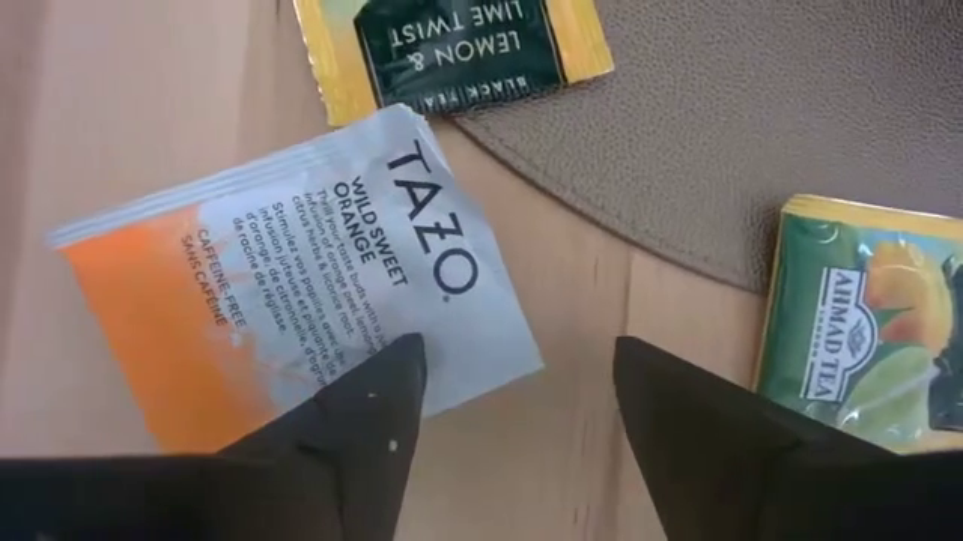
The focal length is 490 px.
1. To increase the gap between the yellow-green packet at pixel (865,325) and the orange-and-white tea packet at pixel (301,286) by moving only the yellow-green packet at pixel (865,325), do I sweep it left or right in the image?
right
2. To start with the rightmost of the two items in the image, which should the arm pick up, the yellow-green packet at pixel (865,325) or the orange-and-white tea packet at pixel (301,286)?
the yellow-green packet
